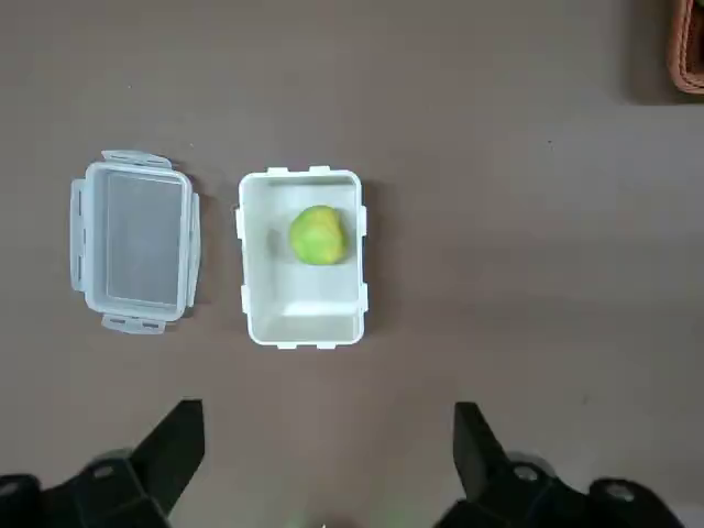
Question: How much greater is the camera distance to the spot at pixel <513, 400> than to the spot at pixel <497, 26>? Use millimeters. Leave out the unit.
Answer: 88

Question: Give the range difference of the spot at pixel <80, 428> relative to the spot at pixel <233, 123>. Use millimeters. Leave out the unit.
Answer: 92

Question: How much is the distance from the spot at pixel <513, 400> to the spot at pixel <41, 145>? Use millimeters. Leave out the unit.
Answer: 813

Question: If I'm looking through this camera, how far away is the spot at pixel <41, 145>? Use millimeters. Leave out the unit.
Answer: 628

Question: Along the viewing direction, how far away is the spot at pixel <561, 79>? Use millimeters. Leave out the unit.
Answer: 583

